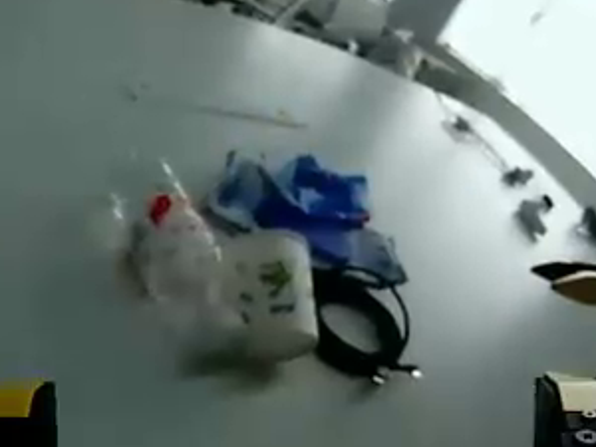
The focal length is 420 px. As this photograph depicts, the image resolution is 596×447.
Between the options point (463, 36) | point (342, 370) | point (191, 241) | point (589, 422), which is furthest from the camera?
point (463, 36)

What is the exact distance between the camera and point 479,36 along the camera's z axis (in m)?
2.529

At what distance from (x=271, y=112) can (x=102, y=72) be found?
0.888ft

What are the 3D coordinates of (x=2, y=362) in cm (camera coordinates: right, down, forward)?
(-17.6, 8.6, 19.9)

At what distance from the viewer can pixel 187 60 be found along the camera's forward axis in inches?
25.98

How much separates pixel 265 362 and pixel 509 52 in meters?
2.801

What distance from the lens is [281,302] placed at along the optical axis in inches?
11.02

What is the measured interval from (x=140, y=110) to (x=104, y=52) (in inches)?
6.47

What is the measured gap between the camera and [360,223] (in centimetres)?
49.8

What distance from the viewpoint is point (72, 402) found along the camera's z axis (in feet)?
0.682

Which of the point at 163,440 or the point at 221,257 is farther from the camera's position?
the point at 221,257

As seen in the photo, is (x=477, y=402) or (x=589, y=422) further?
(x=477, y=402)

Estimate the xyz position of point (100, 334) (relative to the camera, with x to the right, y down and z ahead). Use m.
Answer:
(-0.130, 0.075, 0.252)

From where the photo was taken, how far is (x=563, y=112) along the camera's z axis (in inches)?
84.23

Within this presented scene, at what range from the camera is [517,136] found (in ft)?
7.729

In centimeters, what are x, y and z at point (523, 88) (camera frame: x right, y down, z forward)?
(145.1, -84.8, 233.0)

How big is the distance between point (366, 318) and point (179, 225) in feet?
0.670

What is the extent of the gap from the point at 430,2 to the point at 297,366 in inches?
126.37

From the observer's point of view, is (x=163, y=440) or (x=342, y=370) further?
(x=342, y=370)

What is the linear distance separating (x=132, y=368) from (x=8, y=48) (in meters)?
0.473

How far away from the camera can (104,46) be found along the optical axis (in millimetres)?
560

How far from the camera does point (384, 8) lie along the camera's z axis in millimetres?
2365

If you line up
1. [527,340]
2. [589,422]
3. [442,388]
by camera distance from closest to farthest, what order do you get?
[589,422]
[442,388]
[527,340]
